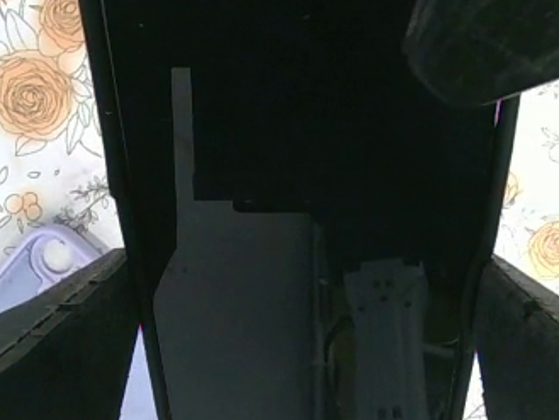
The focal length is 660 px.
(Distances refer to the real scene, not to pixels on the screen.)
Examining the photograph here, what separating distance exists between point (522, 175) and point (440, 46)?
0.819 feet

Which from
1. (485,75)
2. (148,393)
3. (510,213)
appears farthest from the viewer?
(148,393)

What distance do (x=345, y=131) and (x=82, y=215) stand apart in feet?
0.733

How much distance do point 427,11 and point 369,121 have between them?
4.9cm

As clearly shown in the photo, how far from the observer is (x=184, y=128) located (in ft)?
0.399

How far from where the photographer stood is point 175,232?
135mm

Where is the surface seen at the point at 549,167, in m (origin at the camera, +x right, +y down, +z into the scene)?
(0.125, -0.020, 0.300)

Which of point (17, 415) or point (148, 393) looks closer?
point (17, 415)

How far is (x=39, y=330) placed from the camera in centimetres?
9.8

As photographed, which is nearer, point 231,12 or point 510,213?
point 231,12

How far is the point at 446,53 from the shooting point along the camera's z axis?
0.234 feet

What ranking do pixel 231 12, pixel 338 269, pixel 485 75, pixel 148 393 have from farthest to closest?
pixel 148 393, pixel 338 269, pixel 231 12, pixel 485 75

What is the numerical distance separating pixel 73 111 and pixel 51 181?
0.113 ft

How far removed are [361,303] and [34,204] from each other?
221mm

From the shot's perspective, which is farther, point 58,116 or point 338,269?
point 58,116

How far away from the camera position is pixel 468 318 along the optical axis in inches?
5.62

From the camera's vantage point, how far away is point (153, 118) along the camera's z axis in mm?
120

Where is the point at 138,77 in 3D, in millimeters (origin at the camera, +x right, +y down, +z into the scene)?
(-25, -23, 116)

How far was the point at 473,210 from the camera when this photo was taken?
128 mm

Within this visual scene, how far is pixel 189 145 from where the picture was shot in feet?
0.405

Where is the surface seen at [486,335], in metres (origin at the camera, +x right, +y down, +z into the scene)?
(0.042, 0.026, 0.134)

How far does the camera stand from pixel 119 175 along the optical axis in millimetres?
128
